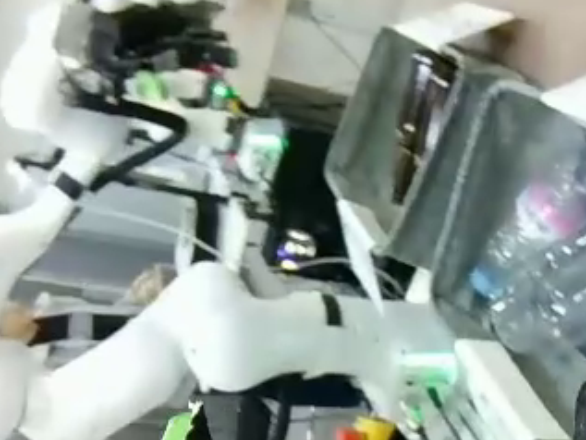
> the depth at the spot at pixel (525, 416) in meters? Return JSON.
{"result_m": 0.46}
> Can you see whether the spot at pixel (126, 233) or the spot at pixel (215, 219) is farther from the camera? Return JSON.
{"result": "spot at pixel (126, 233)"}
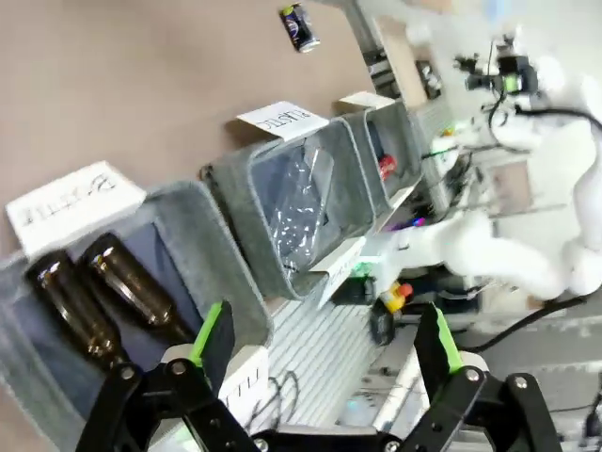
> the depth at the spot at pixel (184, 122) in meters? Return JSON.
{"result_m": 0.46}
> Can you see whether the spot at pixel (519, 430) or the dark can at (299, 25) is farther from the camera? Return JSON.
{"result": "dark can at (299, 25)"}
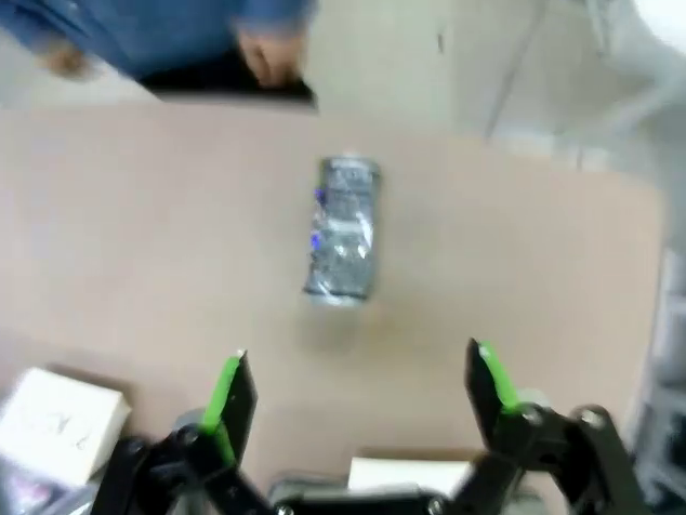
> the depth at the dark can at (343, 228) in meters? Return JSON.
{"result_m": 0.29}
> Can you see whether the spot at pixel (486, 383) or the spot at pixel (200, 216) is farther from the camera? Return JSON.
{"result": "spot at pixel (200, 216)"}
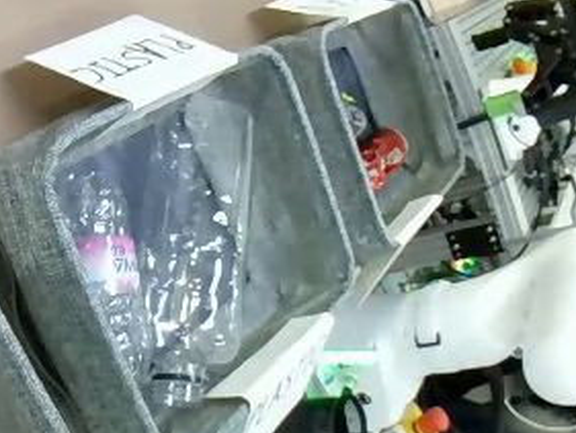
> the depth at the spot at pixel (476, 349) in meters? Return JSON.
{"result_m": 0.88}
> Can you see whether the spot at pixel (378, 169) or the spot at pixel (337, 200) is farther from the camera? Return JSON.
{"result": "spot at pixel (378, 169)"}
